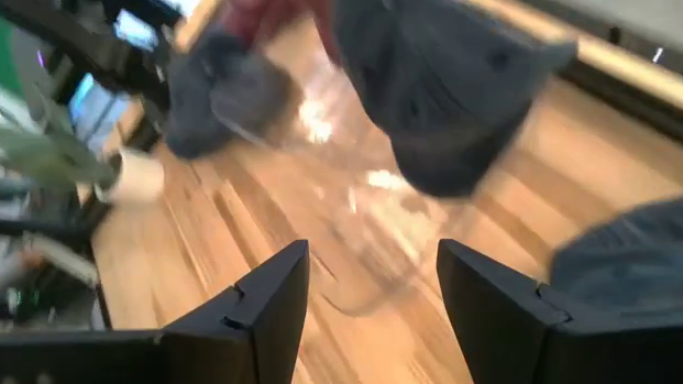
Please give distance of the point at (22, 14) from the point at (201, 100). Answer in m.
~0.240 m
Looking at this photo, what's the depth of the point at (232, 299)? Answer in m.
~0.066 m
If I'm looking through this camera, how far away is the point at (332, 88)? Answer in m.
~0.495 m
